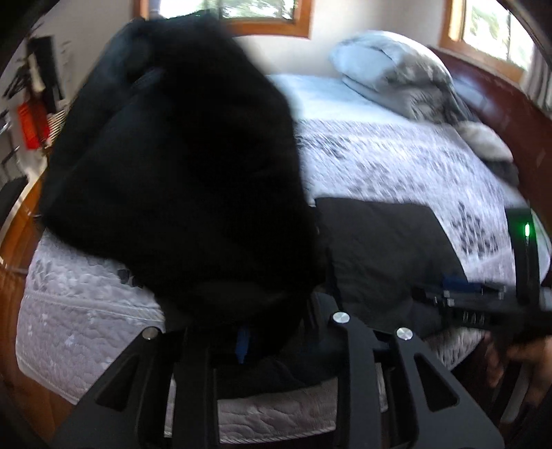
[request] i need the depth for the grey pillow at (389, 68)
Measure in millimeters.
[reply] 726 millimeters
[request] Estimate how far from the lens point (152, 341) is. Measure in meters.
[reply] 0.062 meters
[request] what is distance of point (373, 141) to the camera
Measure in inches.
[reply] 22.5 inches
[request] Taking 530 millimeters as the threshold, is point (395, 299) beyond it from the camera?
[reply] no
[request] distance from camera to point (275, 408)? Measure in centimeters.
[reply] 15.8 centimeters
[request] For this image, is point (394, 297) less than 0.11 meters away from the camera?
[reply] no
